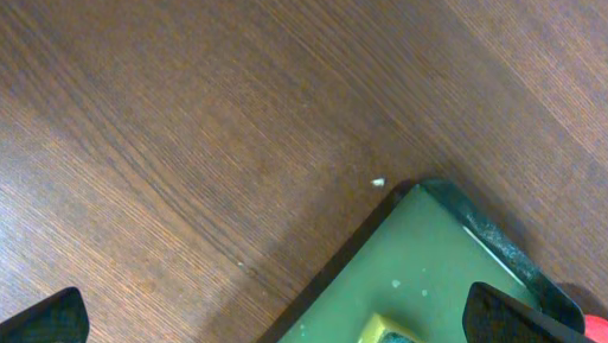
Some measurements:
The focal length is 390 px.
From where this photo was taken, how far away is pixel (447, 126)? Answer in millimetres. 321
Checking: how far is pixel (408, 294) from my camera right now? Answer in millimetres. 320
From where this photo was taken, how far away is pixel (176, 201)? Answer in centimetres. 28.5
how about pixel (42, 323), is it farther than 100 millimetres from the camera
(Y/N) N.
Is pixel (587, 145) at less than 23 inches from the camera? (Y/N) Y.
